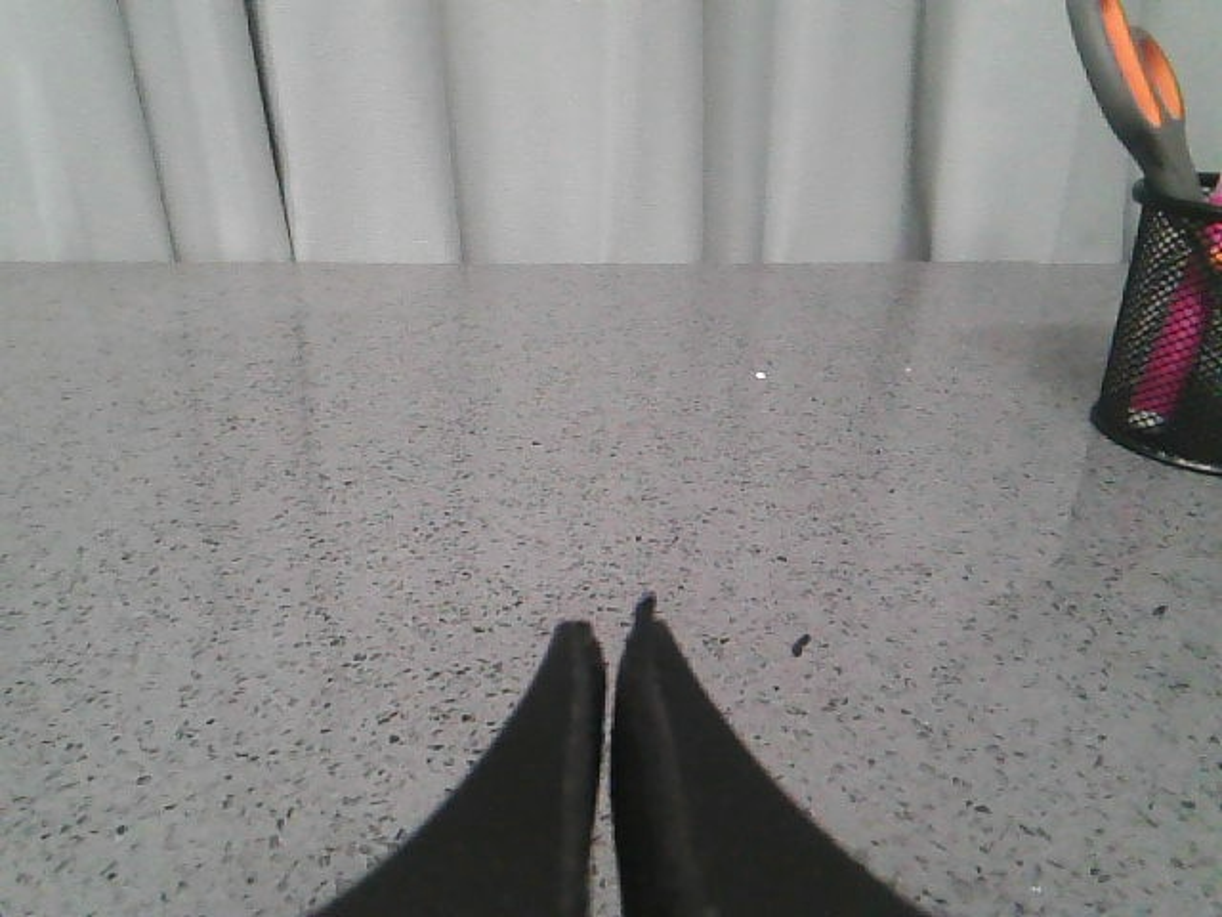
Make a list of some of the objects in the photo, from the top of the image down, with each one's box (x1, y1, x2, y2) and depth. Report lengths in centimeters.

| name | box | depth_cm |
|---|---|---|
| pink pen | [1128, 180, 1222, 432] | 35.7 |
| black mesh pen holder | [1092, 181, 1222, 474] | 36.5 |

